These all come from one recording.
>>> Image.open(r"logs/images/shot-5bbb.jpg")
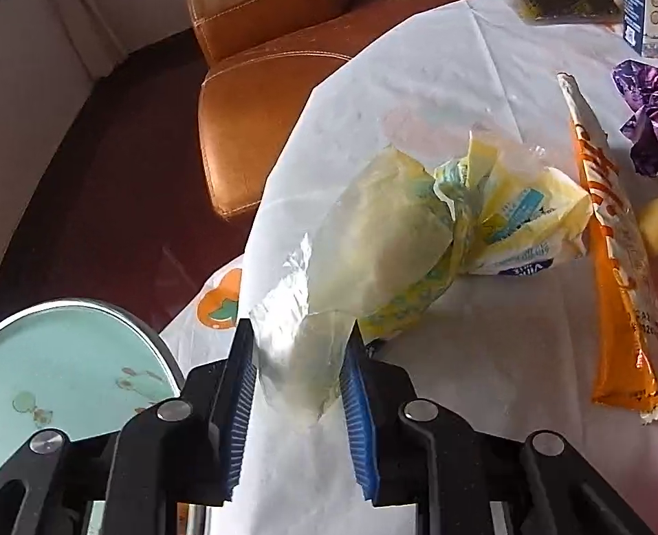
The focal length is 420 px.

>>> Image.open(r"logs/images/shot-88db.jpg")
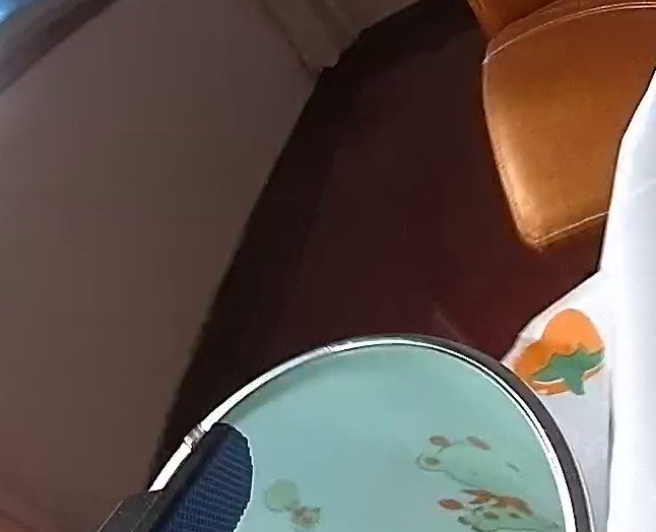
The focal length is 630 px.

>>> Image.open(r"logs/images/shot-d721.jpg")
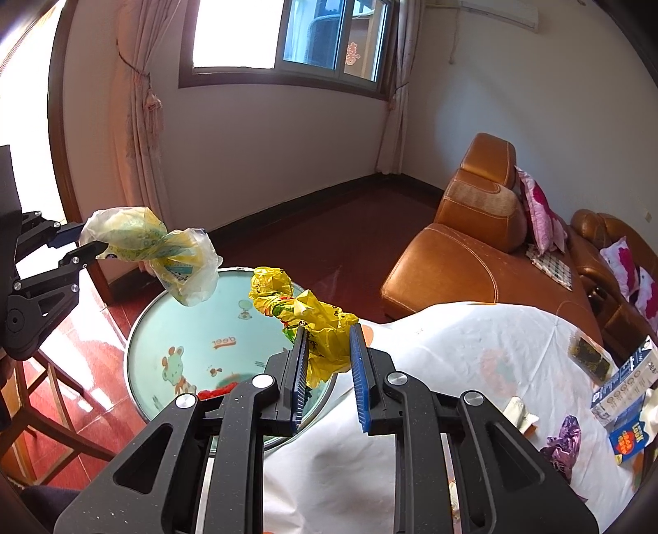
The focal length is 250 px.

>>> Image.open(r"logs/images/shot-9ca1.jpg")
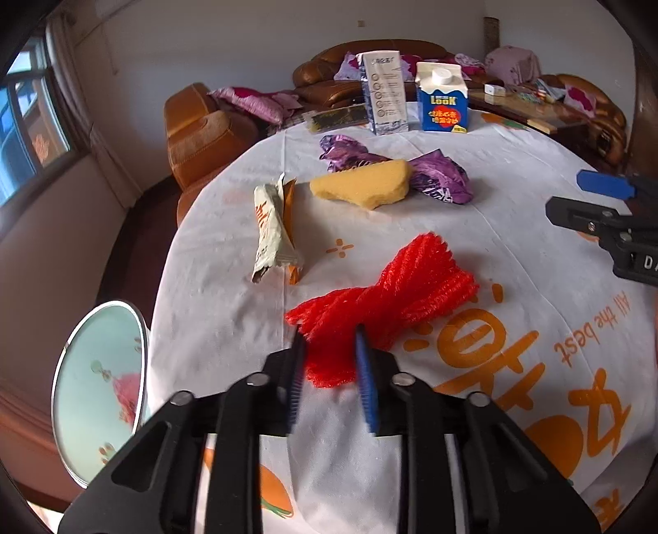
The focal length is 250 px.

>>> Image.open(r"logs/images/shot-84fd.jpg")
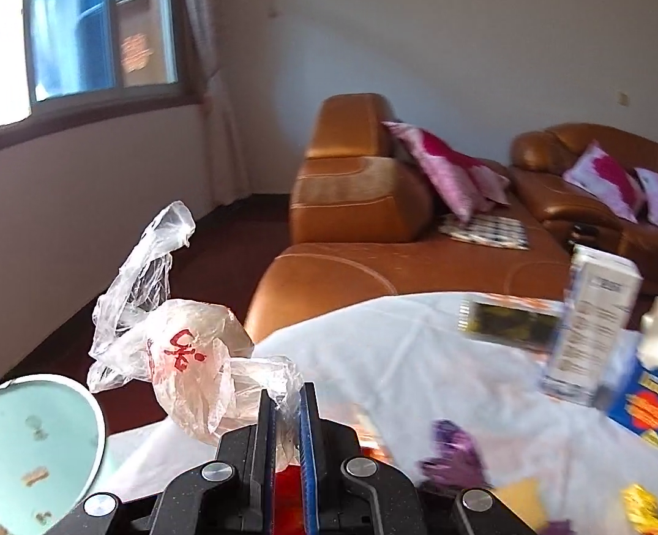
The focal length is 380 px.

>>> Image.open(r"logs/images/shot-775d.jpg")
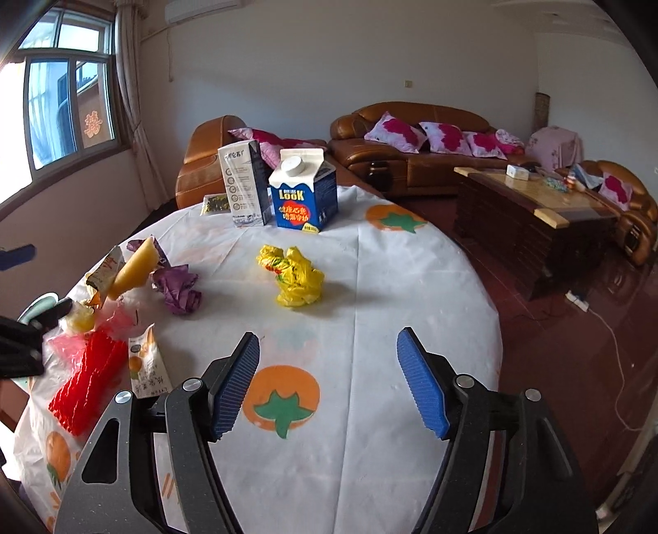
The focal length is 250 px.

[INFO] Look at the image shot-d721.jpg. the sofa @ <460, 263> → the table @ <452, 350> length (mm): 646
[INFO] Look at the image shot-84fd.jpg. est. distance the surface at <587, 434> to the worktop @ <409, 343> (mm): 193
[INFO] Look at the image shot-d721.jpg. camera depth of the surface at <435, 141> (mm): 2102
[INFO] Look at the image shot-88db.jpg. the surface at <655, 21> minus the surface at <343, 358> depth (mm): 445
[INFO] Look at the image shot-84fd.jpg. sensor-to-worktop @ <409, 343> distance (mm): 350
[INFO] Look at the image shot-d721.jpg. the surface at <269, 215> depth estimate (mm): 1524
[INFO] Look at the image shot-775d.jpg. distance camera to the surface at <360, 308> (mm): 214
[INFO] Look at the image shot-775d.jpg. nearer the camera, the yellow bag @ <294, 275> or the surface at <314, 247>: yellow bag @ <294, 275>
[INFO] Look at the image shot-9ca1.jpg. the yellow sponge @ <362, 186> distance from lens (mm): 189
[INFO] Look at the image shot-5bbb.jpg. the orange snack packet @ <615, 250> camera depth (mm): 107
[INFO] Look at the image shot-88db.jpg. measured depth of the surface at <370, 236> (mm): 1649
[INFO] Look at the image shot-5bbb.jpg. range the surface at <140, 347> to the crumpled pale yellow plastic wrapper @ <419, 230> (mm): 149
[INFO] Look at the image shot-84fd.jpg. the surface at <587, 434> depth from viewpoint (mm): 241
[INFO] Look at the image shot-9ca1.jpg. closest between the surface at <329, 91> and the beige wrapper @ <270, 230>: beige wrapper @ <270, 230>
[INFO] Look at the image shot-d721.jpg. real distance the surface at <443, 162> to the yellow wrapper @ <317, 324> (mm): 2590
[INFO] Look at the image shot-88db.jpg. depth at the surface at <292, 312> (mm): 1616
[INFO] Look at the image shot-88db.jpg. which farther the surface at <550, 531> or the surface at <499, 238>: surface at <499, 238>
